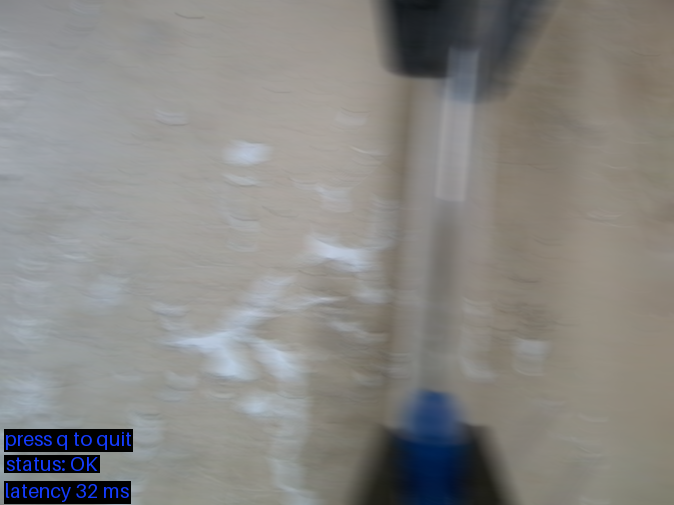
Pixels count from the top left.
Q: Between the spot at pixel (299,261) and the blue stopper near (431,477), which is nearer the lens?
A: The blue stopper near (431,477).
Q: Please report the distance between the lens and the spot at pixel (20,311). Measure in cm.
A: 23 cm.
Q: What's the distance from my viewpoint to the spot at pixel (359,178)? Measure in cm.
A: 28 cm.
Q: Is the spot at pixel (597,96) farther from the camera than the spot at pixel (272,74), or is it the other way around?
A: The spot at pixel (597,96).
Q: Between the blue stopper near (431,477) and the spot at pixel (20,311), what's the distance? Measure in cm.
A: 22 cm.
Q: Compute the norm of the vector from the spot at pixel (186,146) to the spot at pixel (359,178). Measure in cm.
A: 11 cm.
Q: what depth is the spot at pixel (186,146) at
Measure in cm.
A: 25 cm.
